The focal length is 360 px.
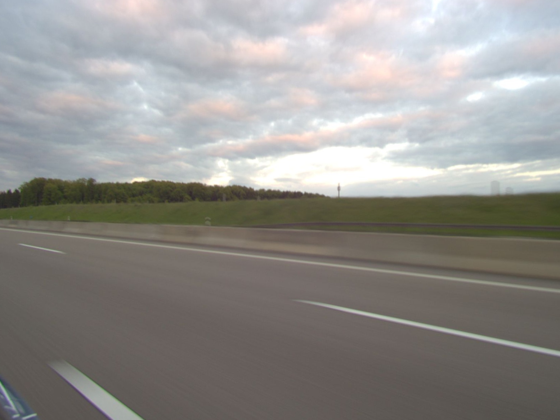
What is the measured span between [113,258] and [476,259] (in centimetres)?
1081

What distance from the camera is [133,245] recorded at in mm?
17434

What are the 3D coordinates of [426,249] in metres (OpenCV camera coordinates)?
(3.86, 1.02, 9.44)

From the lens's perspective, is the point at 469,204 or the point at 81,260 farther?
the point at 469,204

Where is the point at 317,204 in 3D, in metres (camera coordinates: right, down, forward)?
(4.50, -0.68, 42.58)

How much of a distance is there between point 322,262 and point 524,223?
22998mm

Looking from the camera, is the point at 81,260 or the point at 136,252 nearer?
the point at 81,260

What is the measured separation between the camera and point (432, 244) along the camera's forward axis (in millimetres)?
9375

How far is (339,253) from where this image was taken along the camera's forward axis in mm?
11158

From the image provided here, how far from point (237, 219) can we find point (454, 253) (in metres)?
40.4

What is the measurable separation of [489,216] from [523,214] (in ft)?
7.53

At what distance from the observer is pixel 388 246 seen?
400 inches

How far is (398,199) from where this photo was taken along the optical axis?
3665 cm

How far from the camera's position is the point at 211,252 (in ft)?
44.3

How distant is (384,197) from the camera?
124 feet

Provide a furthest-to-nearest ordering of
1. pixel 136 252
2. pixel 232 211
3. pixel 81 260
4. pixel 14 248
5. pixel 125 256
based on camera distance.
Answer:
1. pixel 232 211
2. pixel 14 248
3. pixel 136 252
4. pixel 125 256
5. pixel 81 260

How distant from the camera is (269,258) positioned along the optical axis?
11.5 meters

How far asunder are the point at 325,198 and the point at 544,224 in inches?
890

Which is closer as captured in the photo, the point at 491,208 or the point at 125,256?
the point at 125,256

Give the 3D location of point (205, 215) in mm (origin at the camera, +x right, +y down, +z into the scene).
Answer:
(-11209, 841, 54173)

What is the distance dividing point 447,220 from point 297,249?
2247 cm

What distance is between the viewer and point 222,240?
15106 millimetres

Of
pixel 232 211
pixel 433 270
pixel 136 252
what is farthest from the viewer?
pixel 232 211
